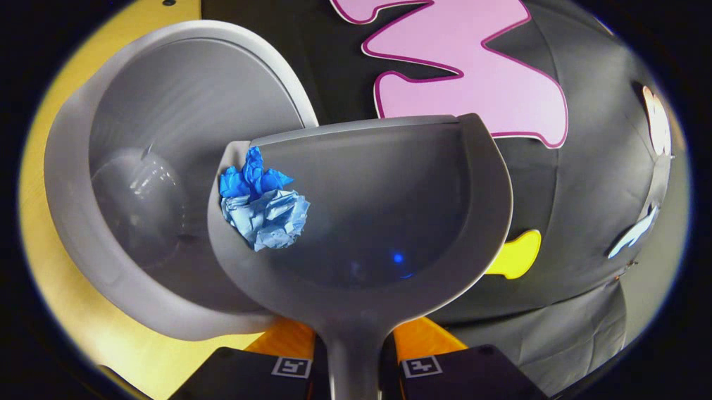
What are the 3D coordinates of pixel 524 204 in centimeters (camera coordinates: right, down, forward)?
(40.7, 1.1, 43.2)

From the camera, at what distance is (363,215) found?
15.5 centimetres

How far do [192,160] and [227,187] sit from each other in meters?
0.10

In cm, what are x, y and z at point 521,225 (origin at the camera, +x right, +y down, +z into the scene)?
(41.8, 7.1, 45.2)

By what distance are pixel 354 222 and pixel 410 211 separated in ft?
0.13

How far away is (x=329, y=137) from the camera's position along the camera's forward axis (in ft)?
0.52

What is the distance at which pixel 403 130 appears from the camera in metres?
0.15

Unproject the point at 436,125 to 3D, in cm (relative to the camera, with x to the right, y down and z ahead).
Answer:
(6.0, -6.2, 15.1)

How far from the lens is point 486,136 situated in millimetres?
131

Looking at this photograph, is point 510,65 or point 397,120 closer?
point 397,120

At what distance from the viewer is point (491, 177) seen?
5.03 inches

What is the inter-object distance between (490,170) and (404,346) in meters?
0.13

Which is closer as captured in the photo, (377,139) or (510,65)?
(377,139)

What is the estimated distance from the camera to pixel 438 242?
141 mm

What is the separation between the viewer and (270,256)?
0.14 metres

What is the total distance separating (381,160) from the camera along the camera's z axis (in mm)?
156

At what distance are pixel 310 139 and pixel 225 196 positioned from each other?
0.257 feet

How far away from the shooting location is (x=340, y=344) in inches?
3.53

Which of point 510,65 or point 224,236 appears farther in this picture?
point 510,65

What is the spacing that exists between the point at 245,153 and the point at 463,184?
0.556ft

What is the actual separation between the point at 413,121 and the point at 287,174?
10.5cm
